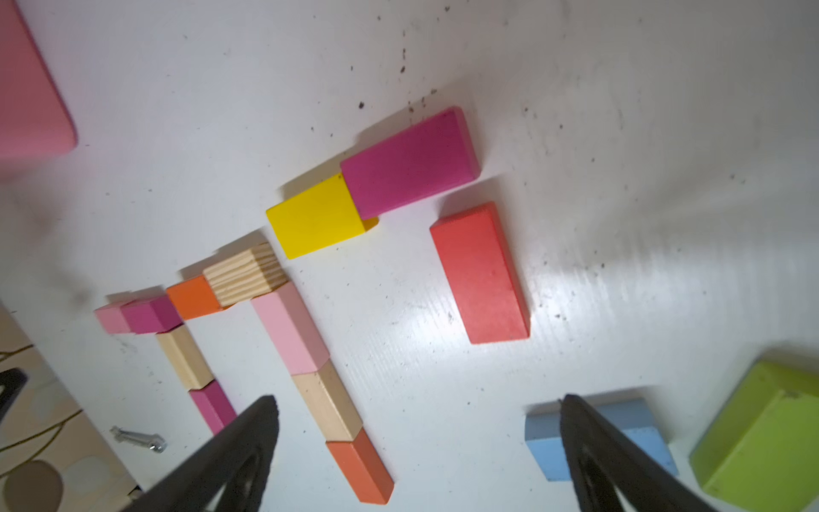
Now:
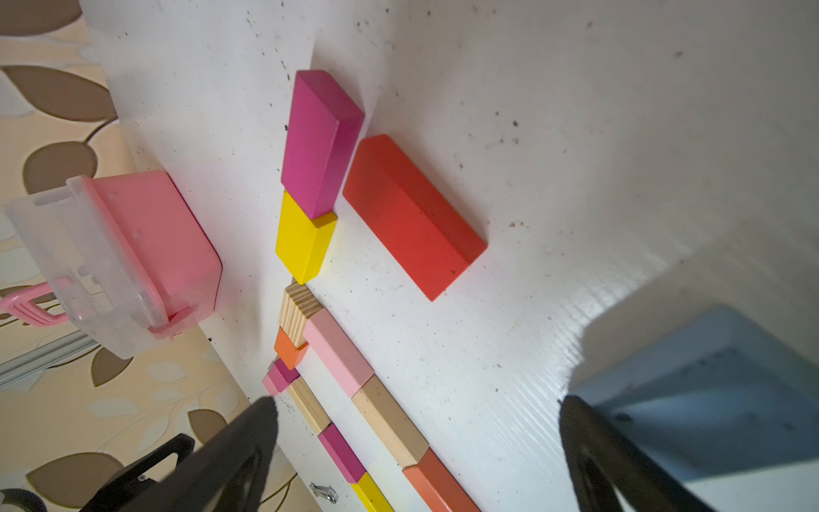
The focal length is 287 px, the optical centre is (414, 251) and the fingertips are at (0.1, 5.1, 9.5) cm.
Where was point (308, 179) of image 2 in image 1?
[392, 193]
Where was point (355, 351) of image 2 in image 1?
[316, 333]
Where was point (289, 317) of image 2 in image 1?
[237, 276]
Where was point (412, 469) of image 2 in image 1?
[343, 444]
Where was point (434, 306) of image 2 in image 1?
[460, 341]
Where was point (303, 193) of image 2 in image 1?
[370, 197]
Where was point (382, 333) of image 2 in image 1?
[368, 331]
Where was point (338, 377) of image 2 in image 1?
[285, 353]
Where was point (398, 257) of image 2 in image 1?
[455, 293]
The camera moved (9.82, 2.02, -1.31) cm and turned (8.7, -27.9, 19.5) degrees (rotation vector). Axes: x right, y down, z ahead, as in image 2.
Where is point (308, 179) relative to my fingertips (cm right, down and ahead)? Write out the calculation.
In image 1: (392, 193)
Lens distortion: small
Without the rotation = (392, 193) rotated by (-8.7, 27.9, -19.5) degrees = (523, 221)
Parallax in x = 523 − 308 = 215 px
Pixels from centre = 523 − 414 = 109 px
Depth = (focal length × move right − pixels from centre × move ahead) ÷ parallax = (287 × 9.82 − 109 × (-1.31)) ÷ 215 = (2818.34 − (-142.79)) ÷ 215 = 2961.13 ÷ 215 = 13.8 cm
Right of the camera ≈ -5.1 cm
Down from the camera ≈ -3.2 cm
From the fingertips = (right, down, depth) − fingertips = (-5.1, -3.2, 13.8) − (0.1, 5.1, 9.5) = (-5.2, -8.3, 4.3) cm
Between the fingers? no
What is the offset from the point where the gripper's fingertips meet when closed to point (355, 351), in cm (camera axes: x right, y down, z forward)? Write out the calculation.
In image 1: (316, 333)
Lens distortion: small
Without the rotation = (316, 333) rotated by (-8.7, 27.9, -19.5) degrees = (498, 386)
Parallax in x = 498 − 355 = 143 px
Pixels from centre = 498 − 414 = 84 px
Depth = (focal length × move right − pixels from centre × move ahead) ÷ parallax = (287 × 9.82 − 84 × (-1.31)) ÷ 143 = (2818.34 − (-110.04)) ÷ 143 = 2928.38 ÷ 143 = 20.5 cm
Right of the camera ≈ -4.2 cm
Down from the camera ≈ 6.6 cm
From the fingertips = (right, down, depth) − fingertips = (-4.2, 6.6, 20.5) − (0.1, 5.1, 9.5) = (-4.3, 1.5, 11.0) cm
Between the fingers? no
